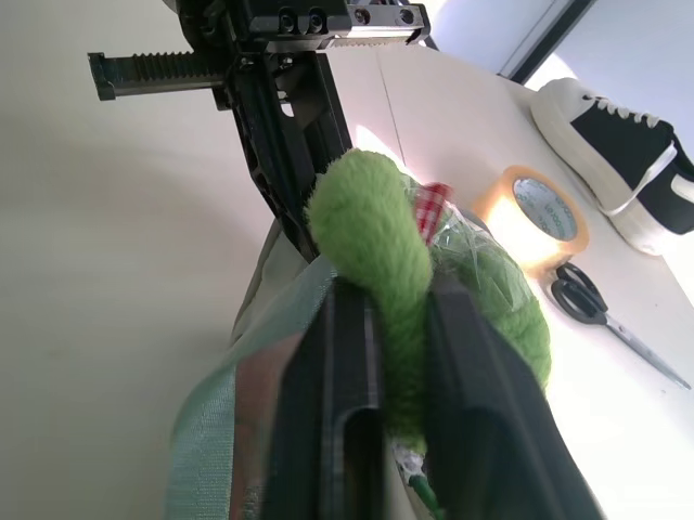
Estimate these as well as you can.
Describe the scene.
A dark gripper is around a fuzzy green plush item above an open bag with light green edging. On the white surface to the right are a roll of tape, a pair of scissors and a black and white shoe. Another black mechanical device is at the top.

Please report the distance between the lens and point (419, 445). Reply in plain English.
Point (419, 445) sits about 0.071 metres away.

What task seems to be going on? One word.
Packing

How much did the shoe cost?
Can't tell from the photo.

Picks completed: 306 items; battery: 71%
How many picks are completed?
306 items

